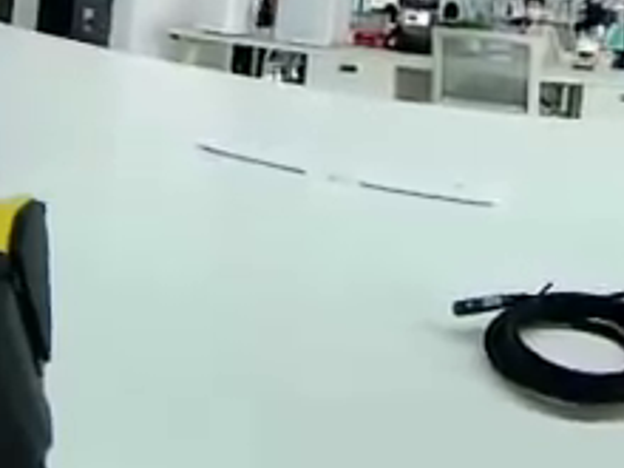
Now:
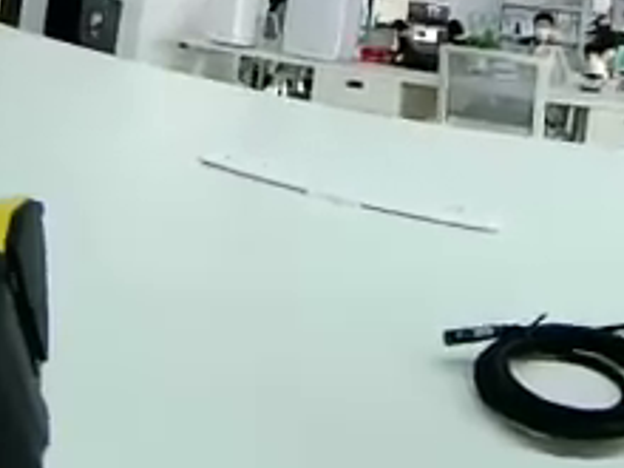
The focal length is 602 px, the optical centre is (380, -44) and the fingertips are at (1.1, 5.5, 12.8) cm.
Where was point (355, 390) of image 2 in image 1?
[364, 362]
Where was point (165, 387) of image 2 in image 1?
[174, 371]
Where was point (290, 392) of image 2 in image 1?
[299, 368]
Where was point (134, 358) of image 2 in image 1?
[141, 344]
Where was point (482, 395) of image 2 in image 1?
[492, 362]
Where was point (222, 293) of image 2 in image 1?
[227, 275]
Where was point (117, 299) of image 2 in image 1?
[119, 286]
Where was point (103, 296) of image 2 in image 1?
[106, 285]
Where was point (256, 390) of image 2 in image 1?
[265, 367]
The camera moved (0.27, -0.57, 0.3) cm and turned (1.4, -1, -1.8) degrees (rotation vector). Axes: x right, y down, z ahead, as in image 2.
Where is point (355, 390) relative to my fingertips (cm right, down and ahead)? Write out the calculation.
In image 1: (364, 362)
Lens distortion: too large to triangulate
Depth by eye ≈ 20.3 cm
Right of the camera ≈ -1.0 cm
Down from the camera ≈ 18.1 cm
Offset = (right, down, depth) - fingertips = (-1.0, 18.1, 20.3) - (1.1, 5.5, 12.8) = (-2.1, 12.6, 7.5) cm
Would the fingertips close on that exact spot? no
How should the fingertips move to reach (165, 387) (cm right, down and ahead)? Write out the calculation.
In image 1: (174, 371)
Lens distortion: too large to triangulate
Depth by eye ≈ 17.8 cm
Right of the camera ≈ -8.3 cm
Down from the camera ≈ 16.7 cm
Offset = (right, down, depth) - fingertips = (-8.3, 16.7, 17.8) - (1.1, 5.5, 12.8) = (-9.4, 11.2, 5.0) cm
Would the fingertips close on that exact spot? no
